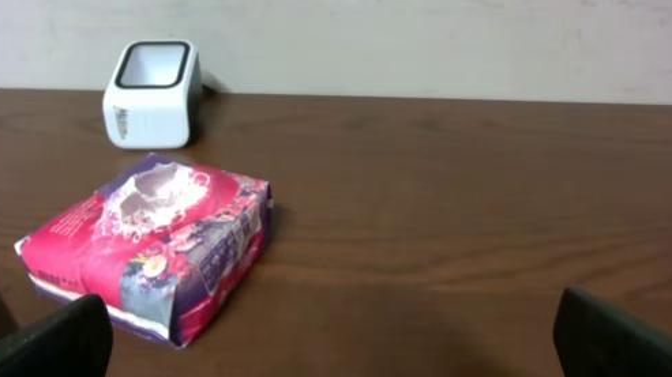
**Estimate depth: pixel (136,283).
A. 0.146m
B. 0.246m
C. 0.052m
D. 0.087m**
B

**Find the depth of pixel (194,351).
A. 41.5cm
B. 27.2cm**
B

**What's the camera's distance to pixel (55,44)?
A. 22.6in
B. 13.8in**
A

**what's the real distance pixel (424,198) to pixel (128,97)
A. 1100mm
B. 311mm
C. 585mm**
B

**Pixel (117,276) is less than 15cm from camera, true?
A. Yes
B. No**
B

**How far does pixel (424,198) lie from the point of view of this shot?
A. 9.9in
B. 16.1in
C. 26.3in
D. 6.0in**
B

